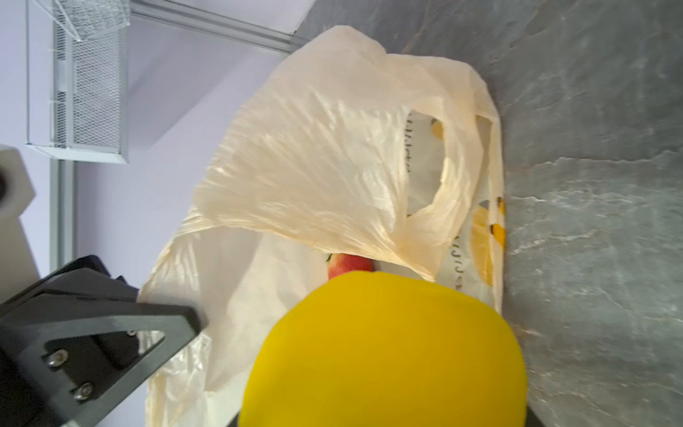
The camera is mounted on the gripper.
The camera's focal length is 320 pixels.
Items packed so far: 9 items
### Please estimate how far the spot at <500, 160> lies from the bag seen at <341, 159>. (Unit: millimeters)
124 millimetres

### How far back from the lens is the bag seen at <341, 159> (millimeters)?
164 millimetres

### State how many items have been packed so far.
9 items

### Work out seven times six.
42

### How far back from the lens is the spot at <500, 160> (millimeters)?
217 millimetres

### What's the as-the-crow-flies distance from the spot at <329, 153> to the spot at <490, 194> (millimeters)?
127 millimetres

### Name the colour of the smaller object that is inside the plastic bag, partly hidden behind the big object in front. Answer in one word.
Red

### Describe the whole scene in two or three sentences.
A pale, crinkled plastic bag lies open on a grey, marble-patterned surface, with a small red object partly visible inside. A large, smooth yellow object fills the lower middle of the view, close to the camera, and part of a black gripper is at the left. A white wire-mesh basket and a pale lilac wall are in the background.

